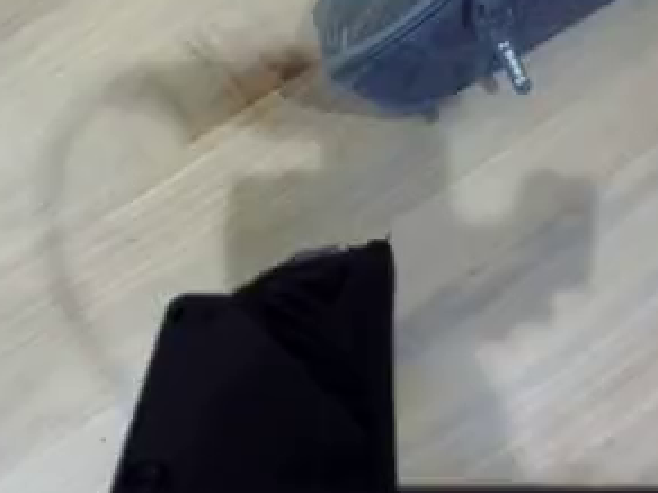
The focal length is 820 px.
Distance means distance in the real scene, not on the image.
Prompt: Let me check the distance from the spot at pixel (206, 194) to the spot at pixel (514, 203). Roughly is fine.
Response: 6in

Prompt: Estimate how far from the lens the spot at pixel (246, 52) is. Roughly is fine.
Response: 17in

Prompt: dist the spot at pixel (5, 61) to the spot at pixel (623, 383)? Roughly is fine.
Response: 14in

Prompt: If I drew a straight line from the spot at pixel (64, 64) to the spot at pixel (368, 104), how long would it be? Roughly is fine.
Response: 6in

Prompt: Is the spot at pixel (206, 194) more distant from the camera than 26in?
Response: no

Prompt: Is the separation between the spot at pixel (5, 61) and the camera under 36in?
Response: yes

